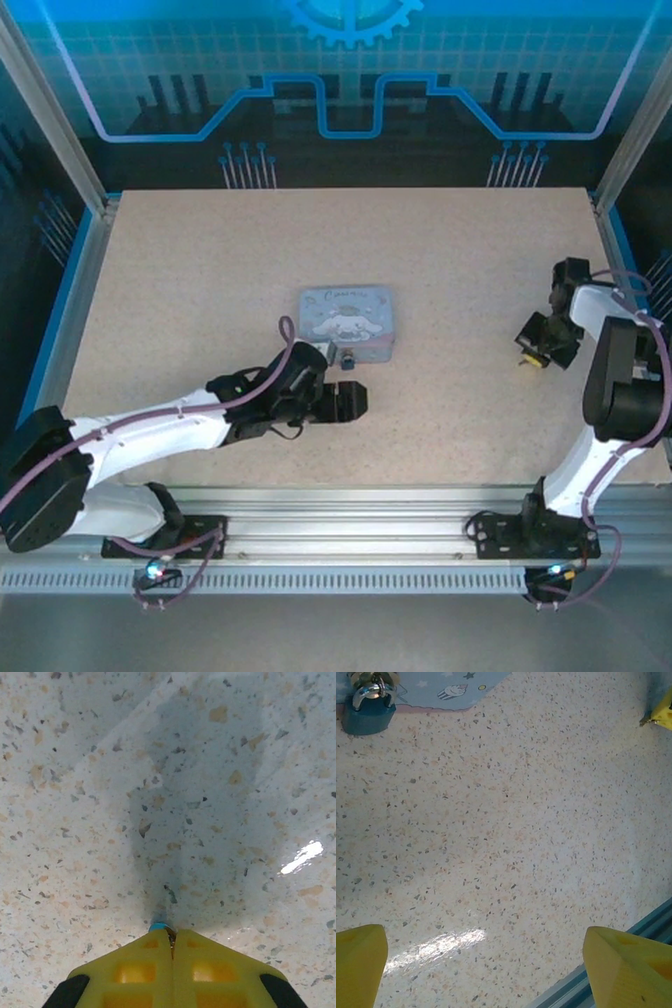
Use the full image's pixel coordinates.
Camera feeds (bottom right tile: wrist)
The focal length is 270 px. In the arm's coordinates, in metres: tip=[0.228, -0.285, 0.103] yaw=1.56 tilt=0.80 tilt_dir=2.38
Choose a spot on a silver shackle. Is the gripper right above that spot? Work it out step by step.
Silver shackle: pixel (358, 699)
Where the gripper would land: (400, 904)
Offset right in the picture ≈ -0.035 m
Offset up in the picture ≈ 0.104 m
Picture right, in the arm's axes = (cos(yaw), sin(yaw)) = (cos(1.56), sin(1.56)) = (0.011, 1.000)
Picture up, in the arm's axes = (-sin(yaw), cos(yaw)) = (-1.000, 0.011)
Move = offset right · picture right + offset up · picture up = -0.035 · (0.011, 1.000) + 0.104 · (-1.000, 0.011) = (-0.104, -0.034) m
Goal = tip + move = (0.228, -0.285) + (-0.104, -0.034) = (0.124, -0.319) m
Length of the move = √((-0.104)² + (-0.034)²) = 0.109 m
Lined up (within 0.02 m)? 0.109 ≥ 0.02, so no
